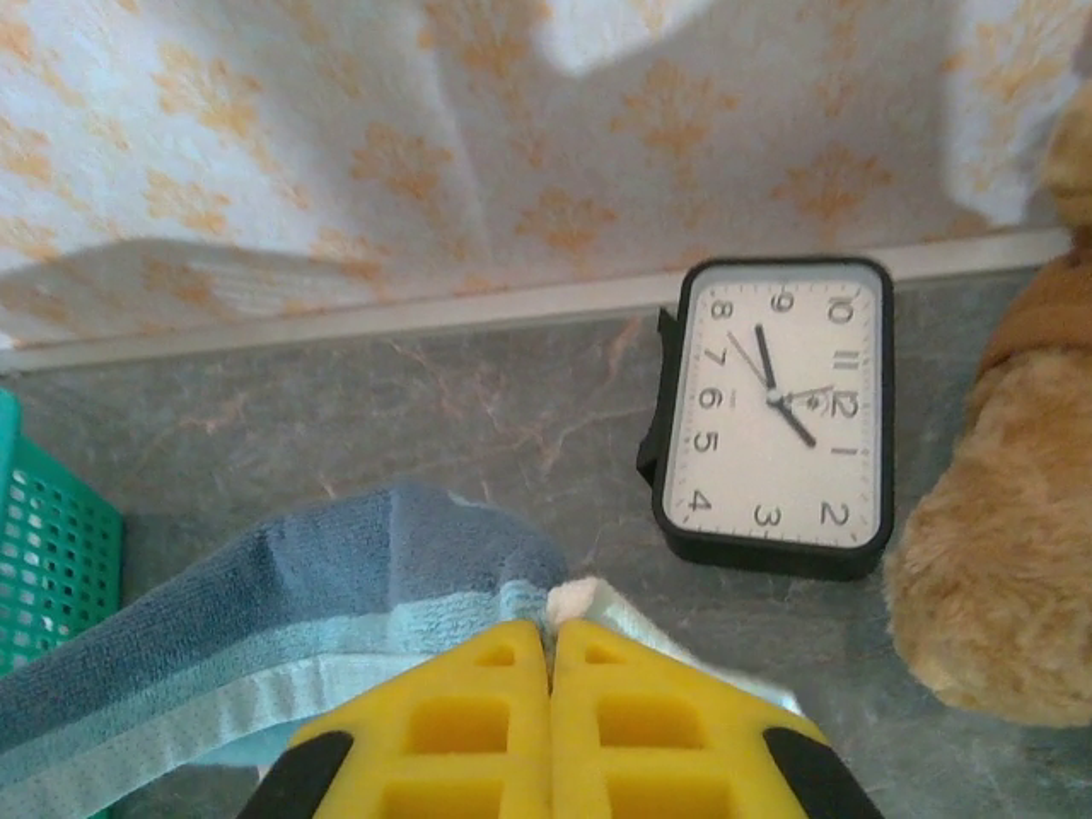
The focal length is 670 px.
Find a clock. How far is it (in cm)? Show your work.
Position in the image: (763, 459)
Endpoints: (765, 260), (765, 570)
Span in pixels = 570 - 260 = 310 px
True span ≈ 14.8 cm
Distance from the camera = focal length × true span / span in pixels = 670 × 14.8 / 310 = 32.0 cm
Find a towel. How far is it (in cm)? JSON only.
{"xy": [335, 596], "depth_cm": 17.0}
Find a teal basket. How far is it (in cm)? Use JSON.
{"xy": [62, 533], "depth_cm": 37.2}
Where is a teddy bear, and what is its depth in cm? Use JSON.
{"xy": [987, 572], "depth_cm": 17.7}
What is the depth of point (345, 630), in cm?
16.5
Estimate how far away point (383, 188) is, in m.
0.367
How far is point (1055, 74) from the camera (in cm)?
27.5
